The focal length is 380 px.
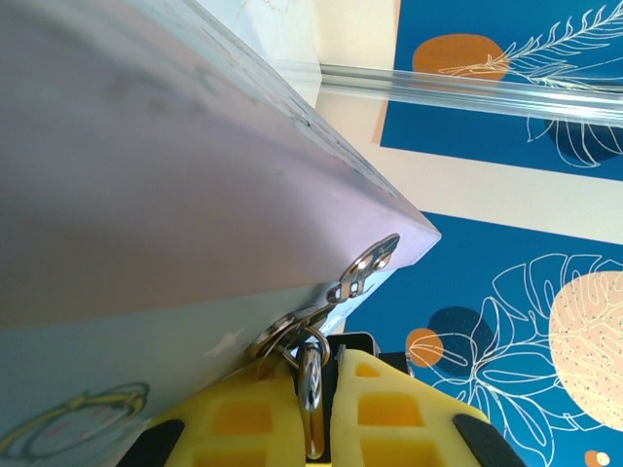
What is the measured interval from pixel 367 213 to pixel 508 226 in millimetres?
653

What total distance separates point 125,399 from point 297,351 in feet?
0.120

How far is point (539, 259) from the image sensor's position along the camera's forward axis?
0.631m

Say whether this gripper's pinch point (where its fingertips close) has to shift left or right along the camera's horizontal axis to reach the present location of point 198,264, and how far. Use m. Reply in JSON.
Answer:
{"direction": "left", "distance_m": 0.019}

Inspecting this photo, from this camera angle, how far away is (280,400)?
0.227ft

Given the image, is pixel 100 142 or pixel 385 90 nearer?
pixel 100 142

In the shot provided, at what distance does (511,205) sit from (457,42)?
0.287 metres

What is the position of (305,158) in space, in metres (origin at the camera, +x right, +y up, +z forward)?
(-0.001, 0.013, 0.064)

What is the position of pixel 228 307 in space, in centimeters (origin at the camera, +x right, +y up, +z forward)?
(-1.5, -1.4, 6.9)

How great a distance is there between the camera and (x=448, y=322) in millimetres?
627

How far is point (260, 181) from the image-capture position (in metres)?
0.059

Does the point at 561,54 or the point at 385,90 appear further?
the point at 385,90

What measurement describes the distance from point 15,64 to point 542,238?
0.733 meters

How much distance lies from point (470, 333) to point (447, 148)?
0.329 m

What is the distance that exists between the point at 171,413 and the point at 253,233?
0.034 metres

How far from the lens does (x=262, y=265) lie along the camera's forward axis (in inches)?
2.71

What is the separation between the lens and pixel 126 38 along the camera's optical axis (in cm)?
4.3

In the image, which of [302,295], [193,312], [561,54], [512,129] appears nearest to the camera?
[193,312]

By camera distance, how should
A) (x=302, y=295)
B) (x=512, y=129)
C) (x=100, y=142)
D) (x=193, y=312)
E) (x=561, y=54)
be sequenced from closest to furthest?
(x=100, y=142), (x=193, y=312), (x=302, y=295), (x=561, y=54), (x=512, y=129)

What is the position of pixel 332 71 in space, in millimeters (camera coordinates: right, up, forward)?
(38, 305, 722)

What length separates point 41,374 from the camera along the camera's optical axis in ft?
0.168

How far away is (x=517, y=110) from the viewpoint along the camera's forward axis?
69.4cm

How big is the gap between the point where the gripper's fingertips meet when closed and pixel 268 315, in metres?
0.024

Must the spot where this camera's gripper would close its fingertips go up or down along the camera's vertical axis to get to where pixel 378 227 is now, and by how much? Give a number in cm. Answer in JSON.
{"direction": "up", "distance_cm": 3.6}

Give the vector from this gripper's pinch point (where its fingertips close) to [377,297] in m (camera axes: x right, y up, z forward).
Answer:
(0.109, -0.074, 0.556)

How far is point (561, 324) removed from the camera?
0.599 m

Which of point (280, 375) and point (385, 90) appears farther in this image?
point (385, 90)
